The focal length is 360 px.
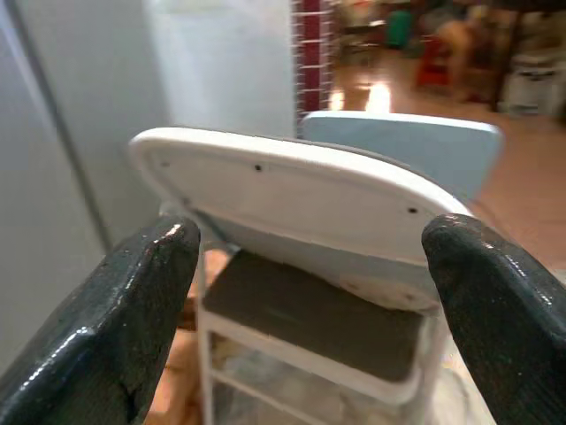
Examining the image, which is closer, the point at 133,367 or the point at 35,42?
the point at 133,367

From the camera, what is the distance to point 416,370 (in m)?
0.498

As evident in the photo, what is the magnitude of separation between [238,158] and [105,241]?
402mm

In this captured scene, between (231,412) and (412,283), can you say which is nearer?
(412,283)

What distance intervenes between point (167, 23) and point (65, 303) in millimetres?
899

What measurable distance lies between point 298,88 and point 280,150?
1.810 feet

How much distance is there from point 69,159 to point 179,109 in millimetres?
411

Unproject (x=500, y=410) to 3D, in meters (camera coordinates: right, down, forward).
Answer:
(0.043, 0.040, 0.071)

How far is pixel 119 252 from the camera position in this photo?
0.073m

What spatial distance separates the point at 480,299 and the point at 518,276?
0.45 inches

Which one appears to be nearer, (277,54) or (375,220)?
(375,220)

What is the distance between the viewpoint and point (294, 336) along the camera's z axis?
544 mm

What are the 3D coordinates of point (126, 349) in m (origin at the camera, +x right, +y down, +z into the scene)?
(-0.028, 0.025, 0.063)

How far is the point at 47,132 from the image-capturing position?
49.9cm

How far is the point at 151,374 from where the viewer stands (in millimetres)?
73

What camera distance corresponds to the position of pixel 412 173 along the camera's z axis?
0.952 ft

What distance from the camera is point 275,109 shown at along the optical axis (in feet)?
2.859

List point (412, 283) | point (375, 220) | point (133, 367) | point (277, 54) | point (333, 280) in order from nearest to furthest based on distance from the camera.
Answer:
point (133, 367)
point (375, 220)
point (412, 283)
point (333, 280)
point (277, 54)

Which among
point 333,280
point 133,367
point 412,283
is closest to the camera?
point 133,367

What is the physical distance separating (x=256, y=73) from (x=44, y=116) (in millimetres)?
473

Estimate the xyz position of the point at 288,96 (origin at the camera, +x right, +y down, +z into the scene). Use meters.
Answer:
(0.014, -0.260, 0.850)

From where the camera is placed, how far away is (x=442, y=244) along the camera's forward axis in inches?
3.59

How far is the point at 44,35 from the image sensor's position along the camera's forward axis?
1.627ft
